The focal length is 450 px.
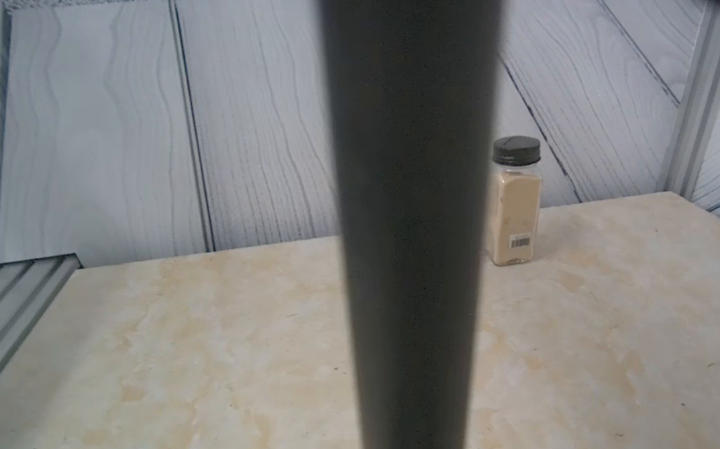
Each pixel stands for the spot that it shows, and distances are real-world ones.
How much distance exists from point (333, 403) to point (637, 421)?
0.199 meters

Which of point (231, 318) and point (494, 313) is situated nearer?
point (494, 313)

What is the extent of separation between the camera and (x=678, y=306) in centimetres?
34.7

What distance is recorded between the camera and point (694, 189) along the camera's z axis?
1.761 ft

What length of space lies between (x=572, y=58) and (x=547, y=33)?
0.132 feet

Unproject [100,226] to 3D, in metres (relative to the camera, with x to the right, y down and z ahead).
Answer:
(-0.258, 0.007, 0.498)

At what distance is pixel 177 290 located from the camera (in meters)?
0.448

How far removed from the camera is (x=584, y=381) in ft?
0.947

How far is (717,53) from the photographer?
1.617 feet

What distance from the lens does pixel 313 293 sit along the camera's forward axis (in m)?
0.418

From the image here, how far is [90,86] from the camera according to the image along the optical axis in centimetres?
45.0

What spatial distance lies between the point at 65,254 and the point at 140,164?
136 mm

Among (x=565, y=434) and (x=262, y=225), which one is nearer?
(x=565, y=434)

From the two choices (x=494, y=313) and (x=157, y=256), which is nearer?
(x=494, y=313)

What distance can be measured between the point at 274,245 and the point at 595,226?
1.172 feet

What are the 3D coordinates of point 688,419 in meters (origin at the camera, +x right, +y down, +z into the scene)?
(0.209, 0.114, 0.250)

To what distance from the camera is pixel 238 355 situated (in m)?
0.355

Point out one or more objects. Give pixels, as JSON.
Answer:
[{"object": "pole", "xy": [409, 218]}]
